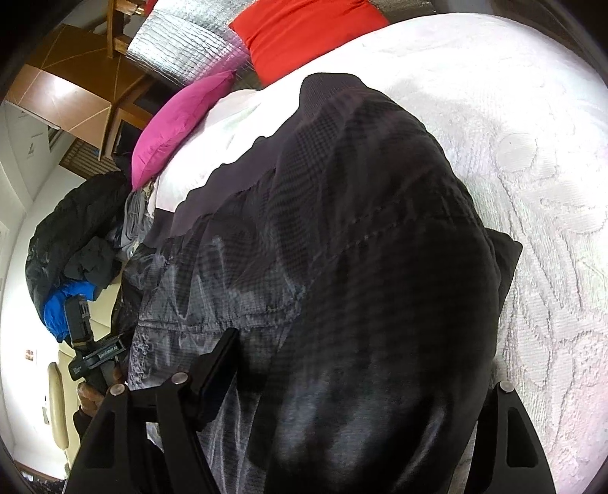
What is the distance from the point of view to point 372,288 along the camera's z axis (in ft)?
0.20

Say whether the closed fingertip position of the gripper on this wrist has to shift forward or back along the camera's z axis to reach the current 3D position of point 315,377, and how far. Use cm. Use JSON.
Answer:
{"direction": "back", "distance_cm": 6.6}

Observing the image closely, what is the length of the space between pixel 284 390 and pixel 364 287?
1.72 inches

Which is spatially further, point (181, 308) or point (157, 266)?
point (157, 266)

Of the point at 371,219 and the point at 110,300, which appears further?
the point at 110,300

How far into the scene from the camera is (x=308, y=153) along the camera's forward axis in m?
0.10

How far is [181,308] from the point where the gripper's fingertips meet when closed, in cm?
9.3

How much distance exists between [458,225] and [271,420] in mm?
87

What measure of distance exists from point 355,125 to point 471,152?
0.08 metres

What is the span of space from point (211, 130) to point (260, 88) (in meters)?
0.23

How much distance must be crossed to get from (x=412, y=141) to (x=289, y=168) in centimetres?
6.3

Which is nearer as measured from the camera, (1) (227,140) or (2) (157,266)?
(2) (157,266)

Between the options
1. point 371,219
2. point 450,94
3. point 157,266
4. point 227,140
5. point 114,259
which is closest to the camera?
point 371,219

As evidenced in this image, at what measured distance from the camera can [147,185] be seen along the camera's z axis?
24.19 inches

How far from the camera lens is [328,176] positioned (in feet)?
0.29

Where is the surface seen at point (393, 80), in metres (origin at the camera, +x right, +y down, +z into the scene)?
(0.085, -0.189, 0.168)

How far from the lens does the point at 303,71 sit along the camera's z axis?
0.34 m

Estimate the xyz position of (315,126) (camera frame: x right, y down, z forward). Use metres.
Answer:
(0.003, -0.074, 0.107)

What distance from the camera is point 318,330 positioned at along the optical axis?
0.07 m

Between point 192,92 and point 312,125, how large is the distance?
646 millimetres

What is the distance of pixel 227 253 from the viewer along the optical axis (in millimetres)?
126

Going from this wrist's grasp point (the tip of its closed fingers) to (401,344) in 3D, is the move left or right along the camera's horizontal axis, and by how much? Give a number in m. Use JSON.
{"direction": "right", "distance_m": 0.022}

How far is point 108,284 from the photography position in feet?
1.98

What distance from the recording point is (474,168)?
0.334 feet

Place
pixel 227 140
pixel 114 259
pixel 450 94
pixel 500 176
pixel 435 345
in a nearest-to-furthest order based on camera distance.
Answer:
pixel 435 345, pixel 500 176, pixel 450 94, pixel 227 140, pixel 114 259

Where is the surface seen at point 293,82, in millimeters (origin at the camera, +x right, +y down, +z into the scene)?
(-28, -347, 337)

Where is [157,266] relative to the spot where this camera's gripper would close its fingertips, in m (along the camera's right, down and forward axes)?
(-0.173, -0.037, 0.098)
